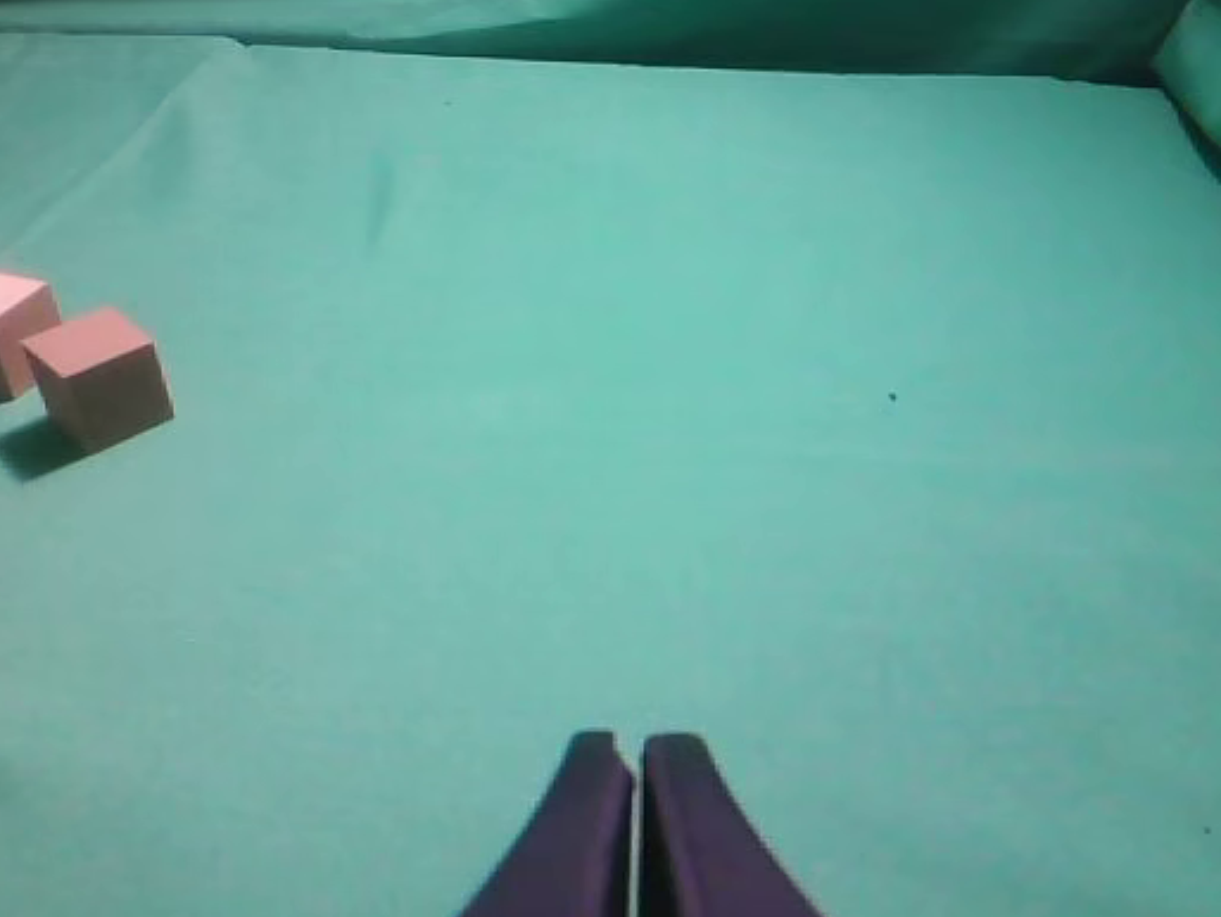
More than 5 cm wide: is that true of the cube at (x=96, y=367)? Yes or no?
no
